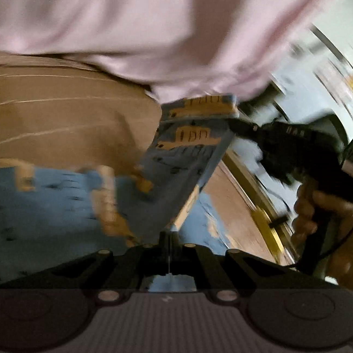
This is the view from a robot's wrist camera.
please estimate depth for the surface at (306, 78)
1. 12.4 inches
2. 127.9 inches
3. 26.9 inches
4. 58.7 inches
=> 4
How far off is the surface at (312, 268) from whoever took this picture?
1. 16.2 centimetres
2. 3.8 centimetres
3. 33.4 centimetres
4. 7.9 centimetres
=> 1
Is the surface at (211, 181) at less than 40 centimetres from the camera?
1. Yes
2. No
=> 2
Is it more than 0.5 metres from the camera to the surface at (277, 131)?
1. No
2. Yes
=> 1
